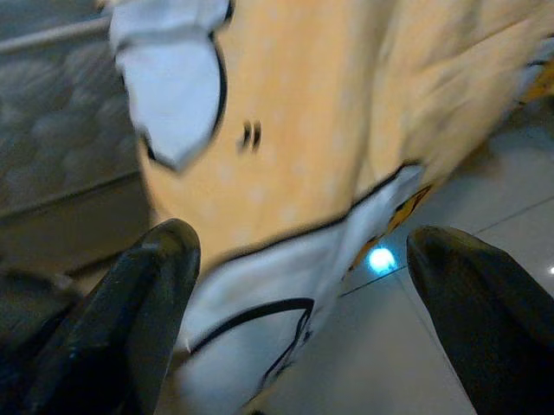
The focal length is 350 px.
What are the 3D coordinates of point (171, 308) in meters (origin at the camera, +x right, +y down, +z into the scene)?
(-0.025, 0.024, 0.082)

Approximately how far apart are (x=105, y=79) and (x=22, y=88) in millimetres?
76

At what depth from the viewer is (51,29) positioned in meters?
0.32

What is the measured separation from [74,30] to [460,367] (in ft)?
1.29

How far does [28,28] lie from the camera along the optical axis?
0.32 m

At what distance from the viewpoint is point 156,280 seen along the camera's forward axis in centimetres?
7.2

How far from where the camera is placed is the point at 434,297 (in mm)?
92

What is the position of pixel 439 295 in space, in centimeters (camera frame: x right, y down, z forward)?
(4.1, 2.3, 8.9)

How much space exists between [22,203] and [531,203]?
1042 millimetres

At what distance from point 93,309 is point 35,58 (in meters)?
0.37

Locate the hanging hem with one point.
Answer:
(286, 284)

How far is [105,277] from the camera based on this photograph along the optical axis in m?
0.07

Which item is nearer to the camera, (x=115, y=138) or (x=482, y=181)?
(x=115, y=138)

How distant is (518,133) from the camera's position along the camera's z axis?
90.6 centimetres

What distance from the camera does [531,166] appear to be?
2.887 feet

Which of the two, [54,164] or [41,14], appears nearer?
[41,14]

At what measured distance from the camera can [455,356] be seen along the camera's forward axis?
83mm

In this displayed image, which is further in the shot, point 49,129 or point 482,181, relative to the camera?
point 482,181
